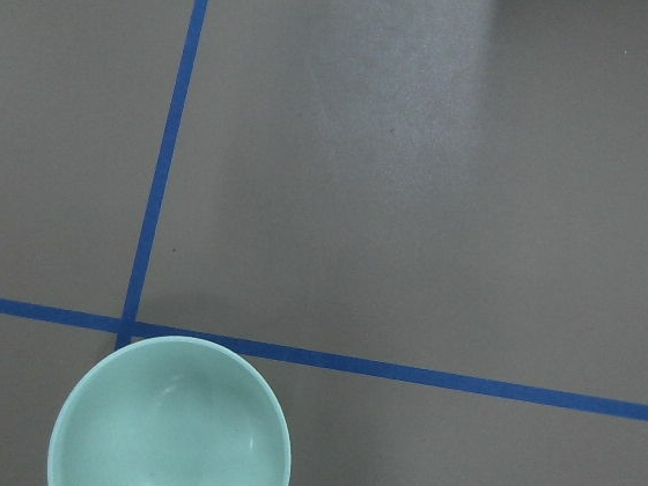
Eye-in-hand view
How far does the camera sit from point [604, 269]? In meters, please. 0.363 meters
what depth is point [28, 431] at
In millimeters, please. 359 millimeters
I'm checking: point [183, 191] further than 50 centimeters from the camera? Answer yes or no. no
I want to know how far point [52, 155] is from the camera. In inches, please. 15.4 inches
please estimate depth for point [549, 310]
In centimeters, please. 36.0 centimeters
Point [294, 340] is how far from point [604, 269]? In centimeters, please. 21.7 centimeters
